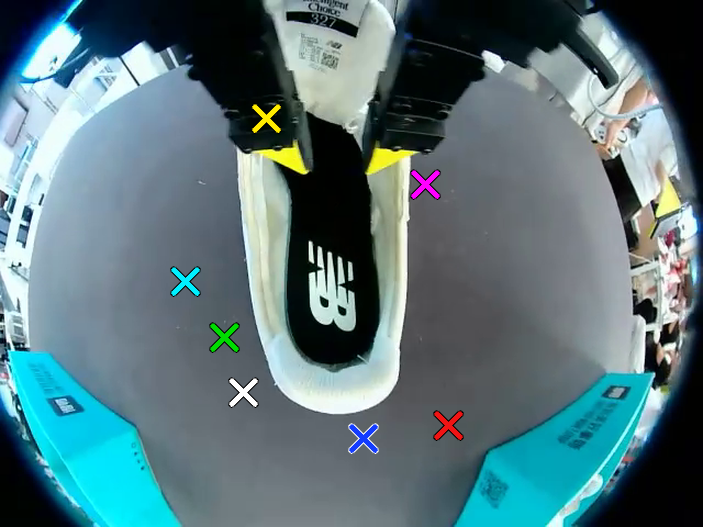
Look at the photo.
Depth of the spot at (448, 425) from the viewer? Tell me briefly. About 15.5 centimeters from the camera.
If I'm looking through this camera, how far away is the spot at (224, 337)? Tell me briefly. I'd say 17.5 centimeters.
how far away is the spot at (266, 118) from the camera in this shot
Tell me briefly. It's about 7.0 centimeters away.
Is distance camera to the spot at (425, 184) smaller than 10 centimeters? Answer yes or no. no
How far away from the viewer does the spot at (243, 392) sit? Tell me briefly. Approximately 16.3 centimeters.
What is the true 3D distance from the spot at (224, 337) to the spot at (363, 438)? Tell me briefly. Best guess: 15.0 centimeters.
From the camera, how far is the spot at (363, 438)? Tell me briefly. Depth: 15.5 centimeters.
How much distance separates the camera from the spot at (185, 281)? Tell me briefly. The spot at (185, 281) sits about 18.5 centimeters away.
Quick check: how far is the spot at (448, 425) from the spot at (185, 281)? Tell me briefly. Approximately 28.5 centimeters.
